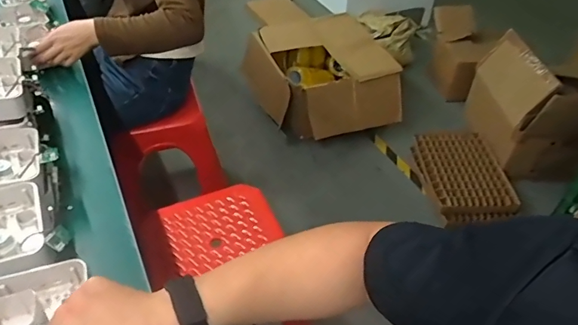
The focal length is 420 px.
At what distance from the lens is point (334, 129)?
5.813ft

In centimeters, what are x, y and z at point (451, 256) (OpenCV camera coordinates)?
(11.5, 6.7, 30.3)

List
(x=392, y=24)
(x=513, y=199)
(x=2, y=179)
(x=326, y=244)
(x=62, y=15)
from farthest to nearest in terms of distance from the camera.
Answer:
(x=392, y=24)
(x=513, y=199)
(x=62, y=15)
(x=2, y=179)
(x=326, y=244)

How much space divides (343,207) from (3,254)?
1.36m

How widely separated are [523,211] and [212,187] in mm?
1077

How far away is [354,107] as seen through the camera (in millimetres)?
1761

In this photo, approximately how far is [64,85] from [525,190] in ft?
5.00

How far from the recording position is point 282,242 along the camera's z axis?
1.374 feet

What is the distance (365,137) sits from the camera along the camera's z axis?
72.17 inches

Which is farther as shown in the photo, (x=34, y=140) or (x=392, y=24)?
(x=392, y=24)

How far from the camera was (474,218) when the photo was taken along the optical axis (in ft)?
4.95

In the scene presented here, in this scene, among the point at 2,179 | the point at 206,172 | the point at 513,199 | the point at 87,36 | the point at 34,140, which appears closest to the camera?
the point at 2,179

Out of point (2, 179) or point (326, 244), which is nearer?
point (326, 244)

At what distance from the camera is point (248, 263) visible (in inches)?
15.77

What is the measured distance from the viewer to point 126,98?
3.656 ft

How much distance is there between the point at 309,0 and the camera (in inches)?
106.24

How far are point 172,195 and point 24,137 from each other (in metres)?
0.95

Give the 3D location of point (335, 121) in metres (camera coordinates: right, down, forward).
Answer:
(0.192, -0.170, 1.764)

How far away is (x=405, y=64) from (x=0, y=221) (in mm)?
2145

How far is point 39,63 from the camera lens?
2.806 ft

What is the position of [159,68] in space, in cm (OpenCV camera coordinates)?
(-34.8, -25.3, 114.2)

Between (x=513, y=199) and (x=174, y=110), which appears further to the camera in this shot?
(x=513, y=199)

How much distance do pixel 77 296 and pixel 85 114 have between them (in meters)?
0.51
